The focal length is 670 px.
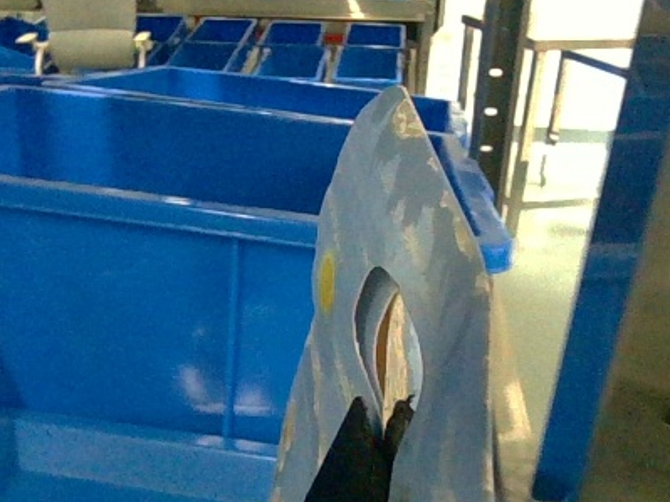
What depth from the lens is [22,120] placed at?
0.703 meters

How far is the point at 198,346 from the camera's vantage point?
1.265 ft

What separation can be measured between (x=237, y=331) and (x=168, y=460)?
93 millimetres

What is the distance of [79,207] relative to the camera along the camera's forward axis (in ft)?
1.166

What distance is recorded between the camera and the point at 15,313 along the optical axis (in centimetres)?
39.1

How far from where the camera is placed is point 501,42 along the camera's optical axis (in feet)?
2.541

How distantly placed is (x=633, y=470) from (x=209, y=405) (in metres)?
0.255

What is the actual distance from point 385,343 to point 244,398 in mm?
307

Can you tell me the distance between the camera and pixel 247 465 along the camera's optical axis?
0.392 m

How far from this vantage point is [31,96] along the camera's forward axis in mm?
703

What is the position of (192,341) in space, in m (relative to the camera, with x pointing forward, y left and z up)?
(0.385, 0.082, -0.052)

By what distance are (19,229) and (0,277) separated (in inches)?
1.38

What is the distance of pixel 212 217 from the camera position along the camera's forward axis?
1.154ft

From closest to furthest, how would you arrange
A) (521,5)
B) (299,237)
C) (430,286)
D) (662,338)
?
(430,286) < (662,338) < (299,237) < (521,5)

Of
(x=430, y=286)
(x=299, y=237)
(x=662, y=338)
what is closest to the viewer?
(x=430, y=286)

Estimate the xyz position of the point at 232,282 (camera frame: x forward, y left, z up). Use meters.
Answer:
(0.365, 0.055, -0.017)

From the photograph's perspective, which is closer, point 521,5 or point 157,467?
point 157,467

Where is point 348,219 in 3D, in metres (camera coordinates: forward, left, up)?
(0.124, -0.002, 0.006)

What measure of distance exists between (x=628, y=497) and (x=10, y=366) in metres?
0.348

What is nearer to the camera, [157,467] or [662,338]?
[662,338]

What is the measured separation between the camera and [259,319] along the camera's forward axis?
1.228 ft

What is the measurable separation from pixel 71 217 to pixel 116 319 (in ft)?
0.211

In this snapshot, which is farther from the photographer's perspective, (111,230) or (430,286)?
(111,230)
